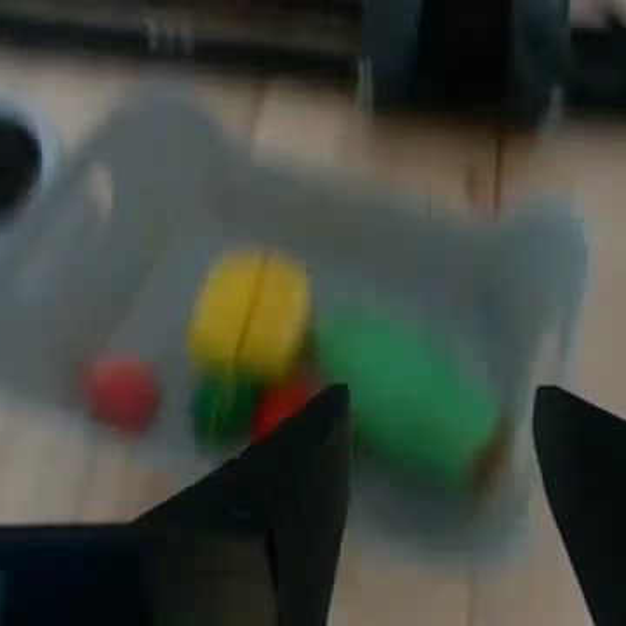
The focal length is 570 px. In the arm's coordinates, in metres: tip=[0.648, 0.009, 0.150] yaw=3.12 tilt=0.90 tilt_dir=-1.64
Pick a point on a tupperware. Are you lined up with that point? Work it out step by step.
Tupperware: pixel (364, 223)
Spot straight below the gripper: (402, 545)
Gap right in the image ≈ -0.019 m
Gap up in the image ≈ 0.133 m
Image right, in the arm's axes = (cos(yaw), sin(yaw)) = (cos(3.12), sin(3.12)) = (-1.000, 0.022)
Image up, in the arm's axes = (-sin(yaw), cos(yaw)) = (-0.022, -1.000)
Move = gap right × image right + gap up × image up = -0.019 × (-1.000, 0.022) + 0.133 × (-0.022, -1.000) = (0.016, -0.133) m
Target = tip + move = (0.648, 0.009) + (0.016, -0.133) = (0.664, -0.124) m
Length of the move = √(0.016² + (-0.133)²) = 0.134 m
Lined up (within 0.02 m)? 0.134 ≥ 0.02, so no
